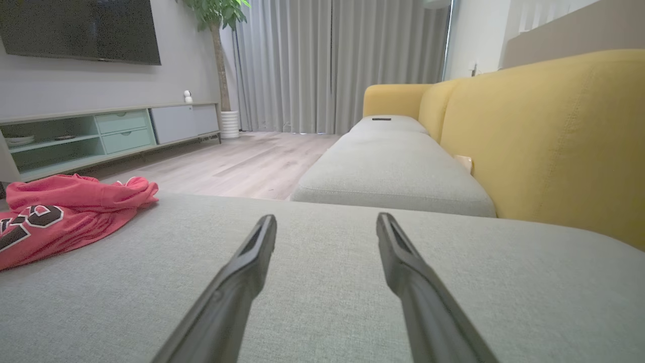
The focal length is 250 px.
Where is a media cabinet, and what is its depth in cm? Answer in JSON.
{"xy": [101, 133], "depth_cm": 180.2}
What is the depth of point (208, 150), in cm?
280.0
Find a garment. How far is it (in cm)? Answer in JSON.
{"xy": [66, 214], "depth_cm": 34.6}
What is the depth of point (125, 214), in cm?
42.8
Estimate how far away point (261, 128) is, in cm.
416.0
